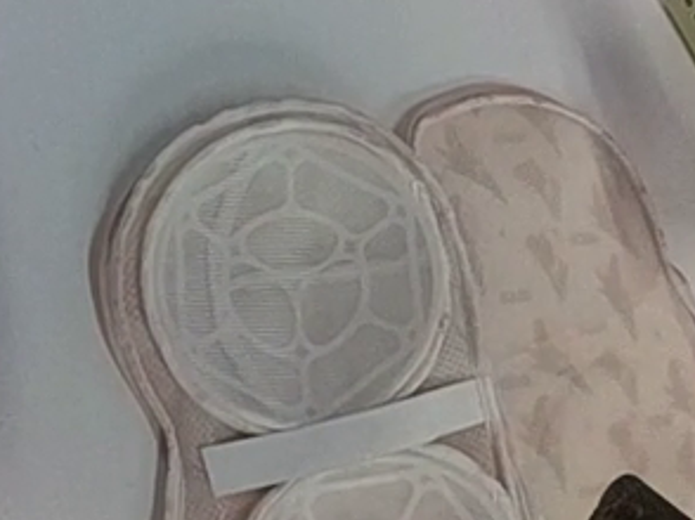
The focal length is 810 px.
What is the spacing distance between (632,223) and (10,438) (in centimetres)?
37.4

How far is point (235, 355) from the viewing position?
1.219 feet

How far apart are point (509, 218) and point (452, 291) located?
0.258ft

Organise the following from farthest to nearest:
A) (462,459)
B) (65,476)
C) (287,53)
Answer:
(287,53) > (462,459) > (65,476)

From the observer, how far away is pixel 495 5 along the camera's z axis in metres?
0.499

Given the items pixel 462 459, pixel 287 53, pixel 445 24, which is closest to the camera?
pixel 462 459

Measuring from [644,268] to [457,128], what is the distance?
149 millimetres

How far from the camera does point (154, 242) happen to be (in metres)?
0.352

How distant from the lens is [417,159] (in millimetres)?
399

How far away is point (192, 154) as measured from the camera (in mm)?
367

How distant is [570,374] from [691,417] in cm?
9.6

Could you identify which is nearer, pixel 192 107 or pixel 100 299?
pixel 100 299

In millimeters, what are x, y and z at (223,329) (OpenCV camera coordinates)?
(-57, 33, 373)

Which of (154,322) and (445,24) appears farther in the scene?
(445,24)

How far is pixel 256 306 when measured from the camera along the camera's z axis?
1.253 ft

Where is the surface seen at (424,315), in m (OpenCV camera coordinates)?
(0.036, 0.027, 0.385)

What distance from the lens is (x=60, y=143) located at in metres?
0.369

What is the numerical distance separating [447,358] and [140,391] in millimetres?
145

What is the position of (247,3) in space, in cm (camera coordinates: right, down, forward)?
(-5.5, -14.2, 43.0)

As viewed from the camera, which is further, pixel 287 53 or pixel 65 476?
pixel 287 53

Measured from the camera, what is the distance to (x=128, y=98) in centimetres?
38.9

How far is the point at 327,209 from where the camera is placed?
39.6 cm
